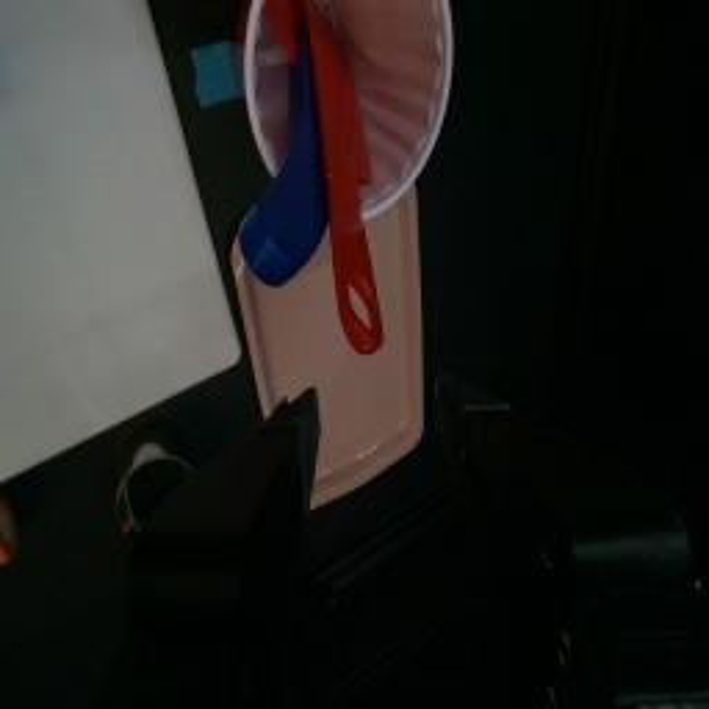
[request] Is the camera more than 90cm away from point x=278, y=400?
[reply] No
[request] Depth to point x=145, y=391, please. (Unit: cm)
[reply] 32cm
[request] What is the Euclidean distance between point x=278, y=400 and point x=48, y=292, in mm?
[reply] 177mm
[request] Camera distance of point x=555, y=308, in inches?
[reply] 21in
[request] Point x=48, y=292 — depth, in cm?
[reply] 26cm
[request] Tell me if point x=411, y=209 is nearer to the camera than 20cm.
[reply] No
